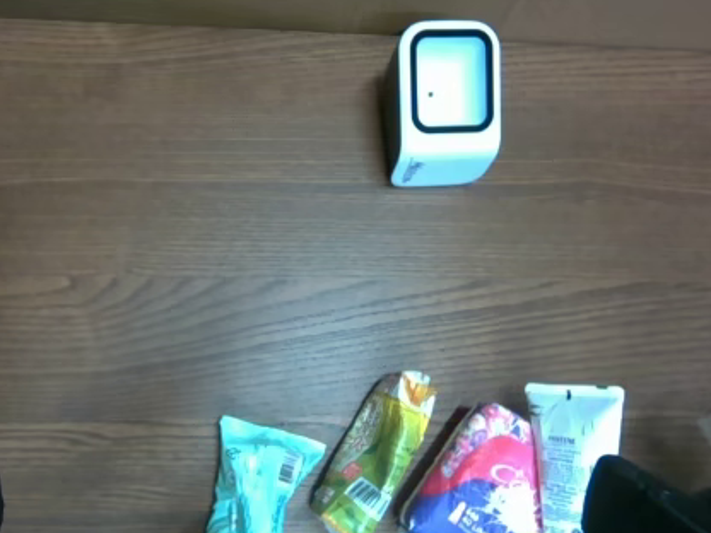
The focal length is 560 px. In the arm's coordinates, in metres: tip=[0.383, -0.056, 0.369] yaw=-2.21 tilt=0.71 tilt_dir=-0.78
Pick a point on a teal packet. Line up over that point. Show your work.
Teal packet: at (270, 458)
Where the gripper would land: (230, 441)
Error right in the picture ≈ 0.032 m
Error up in the picture ≈ -0.013 m
Picture right, in the arm's axes = (cos(yaw), sin(yaw)) = (cos(-2.21), sin(-2.21)) = (-0.597, -0.803)
Picture up, in the arm's axes = (-sin(yaw), cos(yaw)) = (0.803, -0.597)
Move = error right × picture right + error up × picture up = 0.032 × (-0.597, -0.803) + (-0.013) × (0.803, -0.597) = (-0.030, -0.018) m
New position = tip + move = (0.383, -0.056) + (-0.030, -0.018) = (0.353, -0.074) m
Distance to move = √((-0.030)² + (-0.018)²) = 0.035 m
Lined up to begin with (within 0.02 m)? 0.035 ≥ 0.02, so no
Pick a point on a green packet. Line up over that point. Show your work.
Green packet: at (366, 474)
Where the gripper would land: (230, 441)
Error right in the picture ≈ 0.102 m
Error up in the picture ≈ -0.023 m
Picture right, in the arm's axes = (cos(yaw), sin(yaw)) = (cos(-2.21), sin(-2.21)) = (-0.597, -0.803)
Picture up, in the arm's axes = (-sin(yaw), cos(yaw)) = (0.803, -0.597)
Move = error right × picture right + error up × picture up = 0.102 × (-0.597, -0.803) + (-0.023) × (0.803, -0.597) = (-0.079, -0.068) m
New position = tip + move = (0.383, -0.056) + (-0.079, -0.068) = (0.304, -0.124) m
Distance to move = √((-0.079)² + (-0.068)²) = 0.104 m
Lined up to begin with (within 0.02 m)? 0.104 ≥ 0.02, so no
